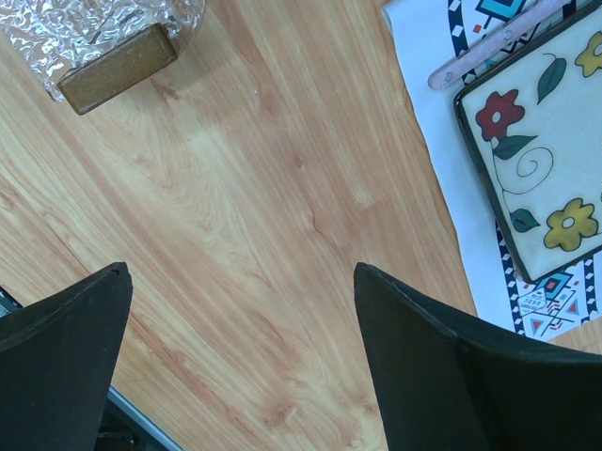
### How far forward until the jaws are level with the square floral plate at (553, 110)? (in inches) Tell me briefly.
About 7.2 in.

### how far left-right is the square floral plate relative to the hand
(in inches) Tell me briefly.
Roughly 9.6 in right.

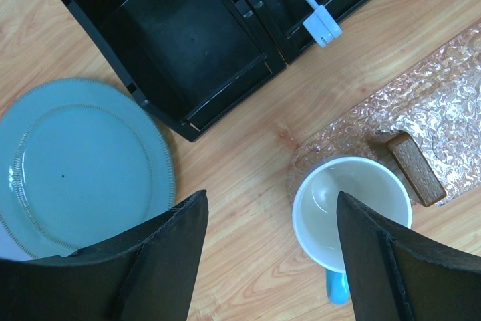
### How far forward until the jaws are level with the teal plate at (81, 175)? (in inches) Tell me briefly.
About 4.5 in.

### how far left-right is the teal plate relative to the hand
(in inches) Tell me briefly.
Roughly 8.7 in left.

